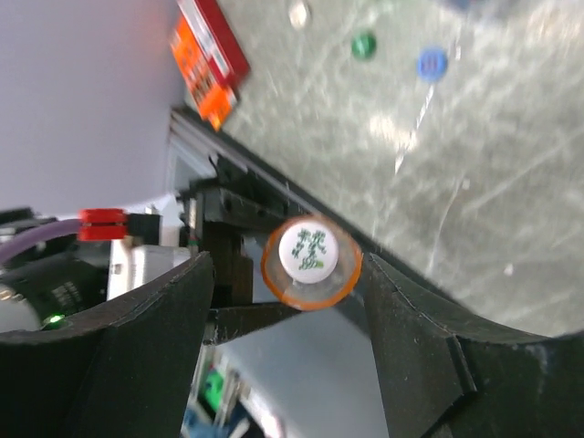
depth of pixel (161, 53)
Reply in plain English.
Pixel (161, 53) has a depth from the camera of 714 mm.
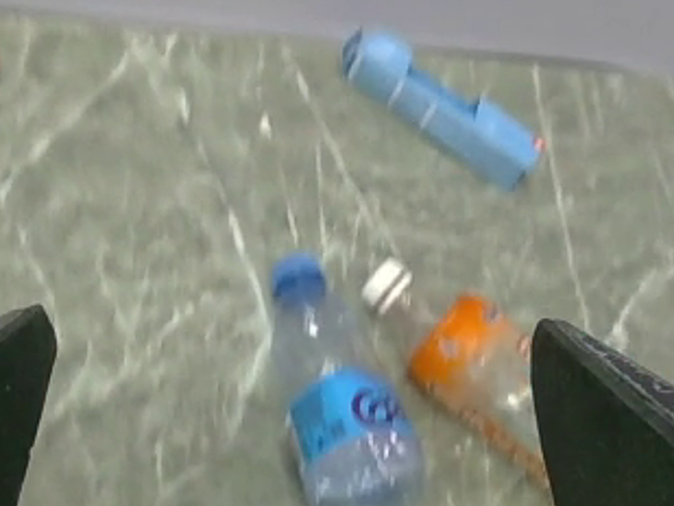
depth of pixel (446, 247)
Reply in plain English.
Pixel (446, 247) has a depth from the camera of 606 mm.
